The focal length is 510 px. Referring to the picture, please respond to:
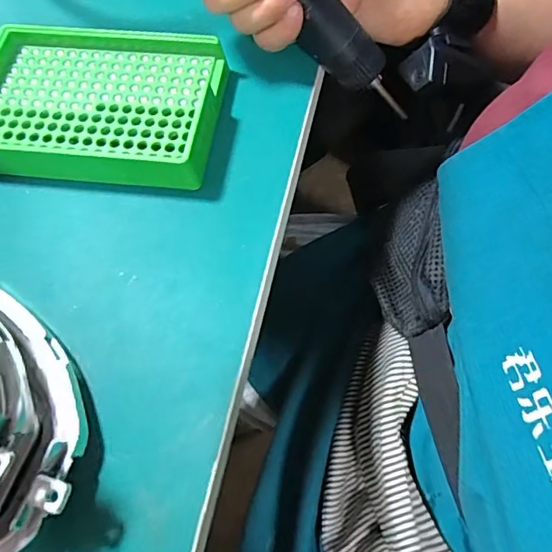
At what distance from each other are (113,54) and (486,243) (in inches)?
9.76

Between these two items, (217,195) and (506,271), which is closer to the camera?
(506,271)

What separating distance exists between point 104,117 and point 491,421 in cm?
26.1

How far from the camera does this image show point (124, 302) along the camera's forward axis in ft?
0.894

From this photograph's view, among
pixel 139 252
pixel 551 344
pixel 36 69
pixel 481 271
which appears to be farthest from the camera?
pixel 36 69

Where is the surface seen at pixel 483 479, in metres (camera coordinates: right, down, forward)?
(0.097, 0.091, 0.246)

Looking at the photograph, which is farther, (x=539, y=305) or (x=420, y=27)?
(x=420, y=27)

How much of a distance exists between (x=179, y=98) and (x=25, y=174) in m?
0.099

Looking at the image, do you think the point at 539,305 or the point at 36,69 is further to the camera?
the point at 36,69

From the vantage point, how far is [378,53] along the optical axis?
0.955ft

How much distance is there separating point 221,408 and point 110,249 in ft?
0.342

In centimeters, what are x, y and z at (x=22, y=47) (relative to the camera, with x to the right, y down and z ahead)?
(-15.9, -14.6, 31.6)

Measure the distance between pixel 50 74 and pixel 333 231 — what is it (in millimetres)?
281

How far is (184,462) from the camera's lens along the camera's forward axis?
0.803 ft

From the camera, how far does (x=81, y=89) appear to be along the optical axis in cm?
30.1

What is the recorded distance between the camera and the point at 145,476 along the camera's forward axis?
24.4 cm

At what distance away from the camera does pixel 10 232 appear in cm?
29.3

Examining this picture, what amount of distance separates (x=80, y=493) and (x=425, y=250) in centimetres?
23.1

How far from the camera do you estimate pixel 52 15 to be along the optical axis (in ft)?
1.152

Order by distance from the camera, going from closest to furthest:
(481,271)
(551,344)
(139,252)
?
(551,344) < (481,271) < (139,252)

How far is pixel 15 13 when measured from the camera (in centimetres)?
35.3

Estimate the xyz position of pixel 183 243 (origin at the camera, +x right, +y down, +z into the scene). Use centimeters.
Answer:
(-4.9, -2.0, 27.9)

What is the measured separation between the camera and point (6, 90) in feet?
1.005
